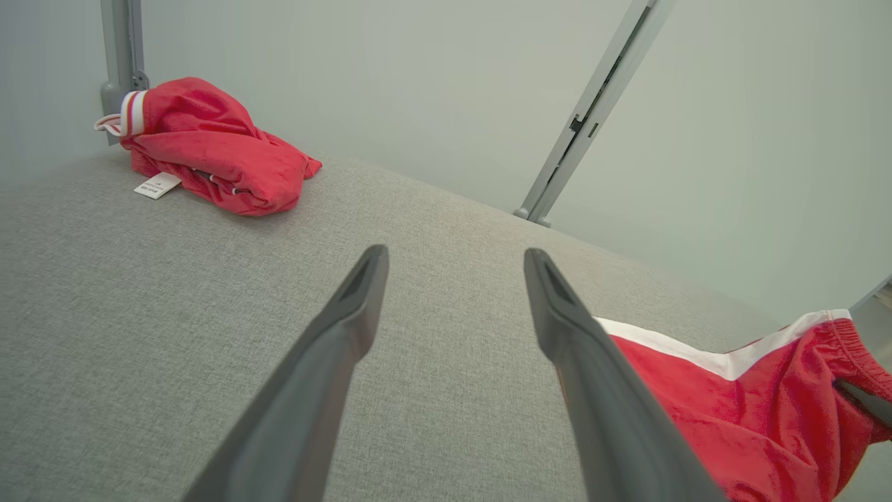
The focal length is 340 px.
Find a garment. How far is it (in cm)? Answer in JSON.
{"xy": [187, 131], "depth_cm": 29.0}
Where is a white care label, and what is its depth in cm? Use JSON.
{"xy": [162, 182], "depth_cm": 30.1}
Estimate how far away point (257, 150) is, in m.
0.295
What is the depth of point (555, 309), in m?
0.080
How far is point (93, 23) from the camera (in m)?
0.566
